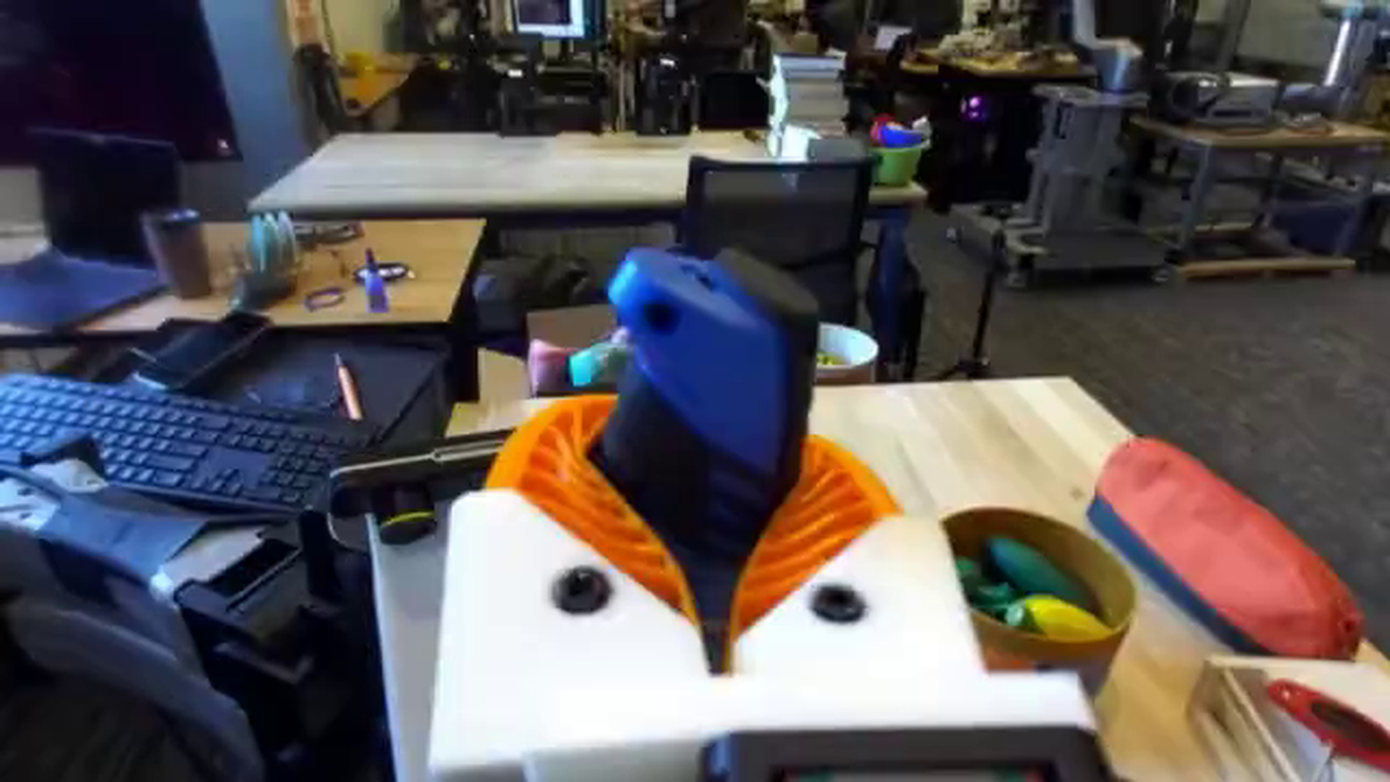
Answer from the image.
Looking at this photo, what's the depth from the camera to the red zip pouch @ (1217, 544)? Roughly 62.9 centimeters from the viewpoint.
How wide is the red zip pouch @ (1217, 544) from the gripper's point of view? About 10.1 centimeters.
